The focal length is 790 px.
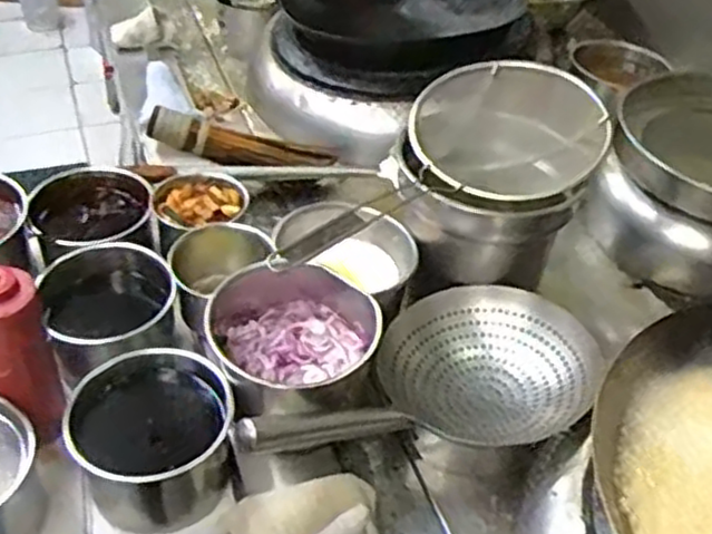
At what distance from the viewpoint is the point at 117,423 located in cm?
81.3

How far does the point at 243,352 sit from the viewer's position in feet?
2.80

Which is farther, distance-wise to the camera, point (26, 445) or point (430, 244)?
point (430, 244)

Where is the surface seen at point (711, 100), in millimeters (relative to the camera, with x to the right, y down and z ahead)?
(533, -249, 1197)

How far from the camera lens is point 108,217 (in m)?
1.05

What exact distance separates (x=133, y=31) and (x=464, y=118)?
706mm

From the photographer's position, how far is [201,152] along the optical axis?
1.18 m

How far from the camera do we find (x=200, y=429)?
2.706 feet

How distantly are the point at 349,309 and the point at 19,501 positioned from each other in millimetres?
395

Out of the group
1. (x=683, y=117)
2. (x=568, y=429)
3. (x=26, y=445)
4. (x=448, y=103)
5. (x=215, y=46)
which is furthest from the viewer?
(x=215, y=46)

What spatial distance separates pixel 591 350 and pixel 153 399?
476 mm

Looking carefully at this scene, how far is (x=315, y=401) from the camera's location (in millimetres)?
750

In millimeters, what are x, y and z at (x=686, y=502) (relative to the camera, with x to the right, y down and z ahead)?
(272, 194, 664)

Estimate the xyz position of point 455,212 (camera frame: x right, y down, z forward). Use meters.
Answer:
(0.117, -0.065, 0.941)

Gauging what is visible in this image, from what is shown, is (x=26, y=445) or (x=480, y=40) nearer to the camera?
(x=26, y=445)

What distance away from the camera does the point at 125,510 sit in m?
0.79

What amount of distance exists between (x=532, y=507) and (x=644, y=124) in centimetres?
66.3

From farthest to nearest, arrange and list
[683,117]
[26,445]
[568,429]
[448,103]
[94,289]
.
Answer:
[683,117]
[448,103]
[94,289]
[568,429]
[26,445]

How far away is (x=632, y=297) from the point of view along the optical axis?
1119 millimetres

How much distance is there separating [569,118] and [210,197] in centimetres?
57.7

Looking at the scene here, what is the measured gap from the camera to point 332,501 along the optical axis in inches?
31.04

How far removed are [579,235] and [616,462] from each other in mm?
565
